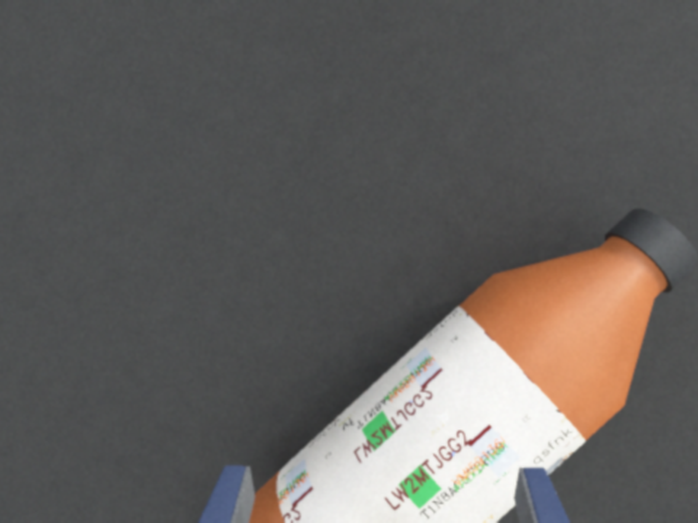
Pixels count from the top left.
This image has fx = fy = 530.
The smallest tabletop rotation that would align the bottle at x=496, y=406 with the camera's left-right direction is 43 degrees.
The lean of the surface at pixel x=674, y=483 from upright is 90 degrees.
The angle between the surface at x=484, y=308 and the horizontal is 74 degrees.
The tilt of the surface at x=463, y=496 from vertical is 88 degrees.
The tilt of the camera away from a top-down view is 9 degrees.
